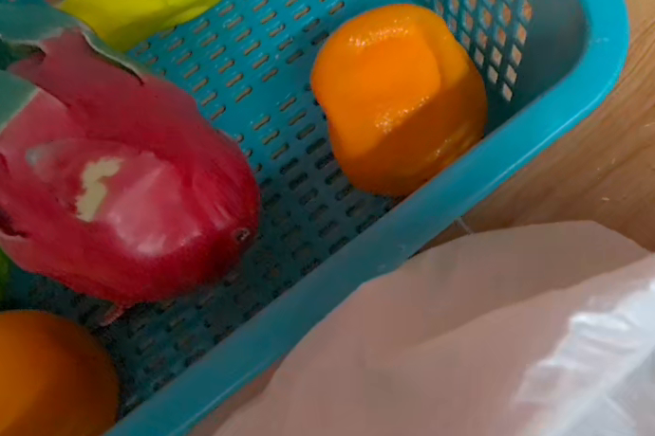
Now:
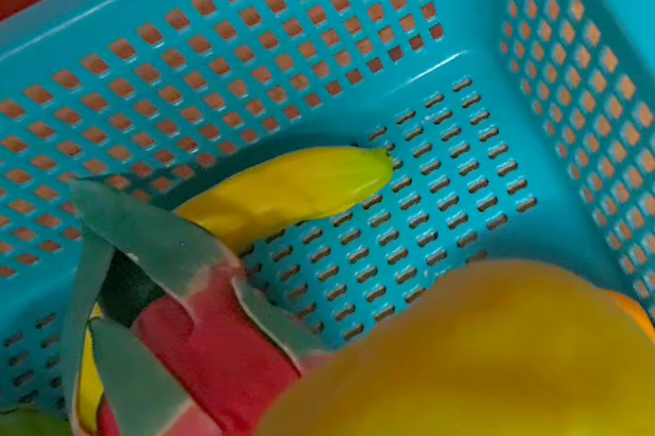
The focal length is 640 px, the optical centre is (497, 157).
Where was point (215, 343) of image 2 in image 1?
[66, 63]
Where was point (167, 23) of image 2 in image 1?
out of view
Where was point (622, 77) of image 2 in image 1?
out of view
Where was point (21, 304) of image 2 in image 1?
out of view
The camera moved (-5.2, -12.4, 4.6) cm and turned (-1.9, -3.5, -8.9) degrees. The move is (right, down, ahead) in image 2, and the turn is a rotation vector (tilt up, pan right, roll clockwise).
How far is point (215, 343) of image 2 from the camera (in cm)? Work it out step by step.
In image 1: (66, 63)
Lens distortion: small, but non-square pixels can throw off triangulation
Depth by eye ≈ 20.9 cm
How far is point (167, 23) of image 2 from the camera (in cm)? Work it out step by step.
In image 1: out of view, so can't triangulate
Depth by eye ≈ 22.9 cm
